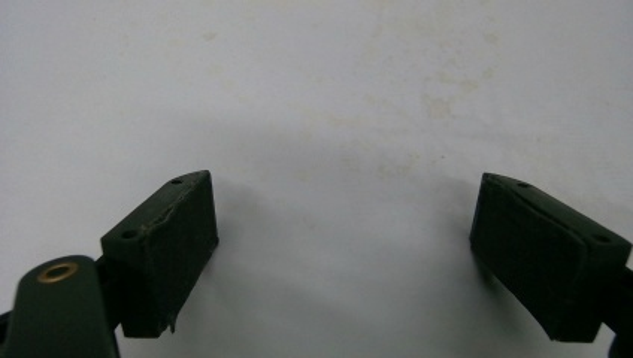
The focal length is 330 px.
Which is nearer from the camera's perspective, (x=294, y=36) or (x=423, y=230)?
(x=423, y=230)

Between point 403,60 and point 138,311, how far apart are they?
0.449ft

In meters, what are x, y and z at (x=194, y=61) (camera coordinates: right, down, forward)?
(-0.054, -0.052, 0.145)

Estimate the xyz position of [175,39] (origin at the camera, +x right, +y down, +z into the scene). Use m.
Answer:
(-0.065, -0.065, 0.150)

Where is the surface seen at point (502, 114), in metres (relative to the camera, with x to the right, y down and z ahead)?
(0.078, -0.027, 0.135)

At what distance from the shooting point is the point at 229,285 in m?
0.107

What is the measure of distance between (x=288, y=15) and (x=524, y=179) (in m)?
0.128

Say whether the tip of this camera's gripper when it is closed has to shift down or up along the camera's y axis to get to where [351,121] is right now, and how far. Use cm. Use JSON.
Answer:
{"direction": "up", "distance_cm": 3.0}

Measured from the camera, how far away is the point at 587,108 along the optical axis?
137 mm

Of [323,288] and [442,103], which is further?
[442,103]

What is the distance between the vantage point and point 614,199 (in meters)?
0.120

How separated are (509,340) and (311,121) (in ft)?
0.335

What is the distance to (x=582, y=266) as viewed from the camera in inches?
2.40

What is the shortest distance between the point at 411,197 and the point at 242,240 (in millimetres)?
63

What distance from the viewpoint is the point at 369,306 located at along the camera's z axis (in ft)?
0.344

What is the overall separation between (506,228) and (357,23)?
0.119 meters

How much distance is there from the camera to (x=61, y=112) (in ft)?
0.432

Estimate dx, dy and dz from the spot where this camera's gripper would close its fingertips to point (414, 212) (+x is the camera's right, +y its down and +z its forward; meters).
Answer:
(0.027, 0.006, 0.006)

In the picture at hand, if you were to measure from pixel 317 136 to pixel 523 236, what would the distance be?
0.079 m

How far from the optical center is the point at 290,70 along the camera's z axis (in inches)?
5.65

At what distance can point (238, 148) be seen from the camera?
0.127 meters

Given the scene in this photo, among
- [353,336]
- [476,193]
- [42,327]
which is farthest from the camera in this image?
[476,193]

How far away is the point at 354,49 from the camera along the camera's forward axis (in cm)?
14.9

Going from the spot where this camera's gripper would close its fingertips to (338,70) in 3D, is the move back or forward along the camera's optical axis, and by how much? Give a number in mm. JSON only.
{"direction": "forward", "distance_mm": 31}

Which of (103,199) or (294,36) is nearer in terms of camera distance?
(103,199)

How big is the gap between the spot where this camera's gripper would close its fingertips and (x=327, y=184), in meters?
0.012

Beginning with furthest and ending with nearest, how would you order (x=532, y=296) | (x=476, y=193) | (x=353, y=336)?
(x=476, y=193), (x=353, y=336), (x=532, y=296)
